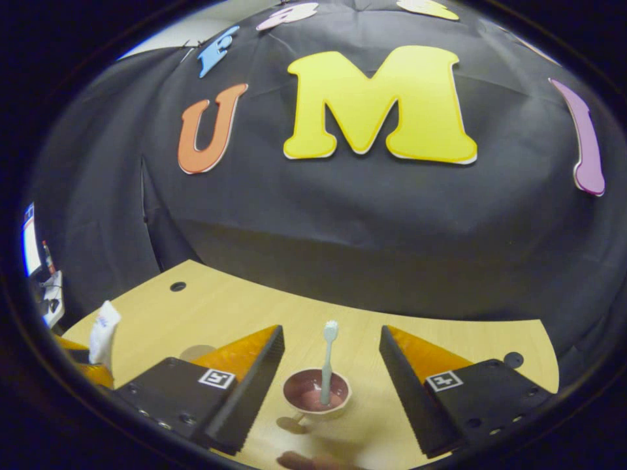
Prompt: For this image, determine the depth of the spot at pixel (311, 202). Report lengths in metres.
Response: About 0.408 meters.

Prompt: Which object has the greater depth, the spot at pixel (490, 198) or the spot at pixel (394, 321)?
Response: The spot at pixel (394, 321).

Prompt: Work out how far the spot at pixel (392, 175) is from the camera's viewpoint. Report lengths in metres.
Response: About 0.322 meters.

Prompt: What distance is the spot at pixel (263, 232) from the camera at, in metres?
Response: About 0.472 meters.

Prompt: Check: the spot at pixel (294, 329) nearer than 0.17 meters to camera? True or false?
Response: False.

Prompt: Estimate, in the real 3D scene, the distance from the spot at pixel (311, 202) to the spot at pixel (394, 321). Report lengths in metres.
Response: About 0.298 meters.

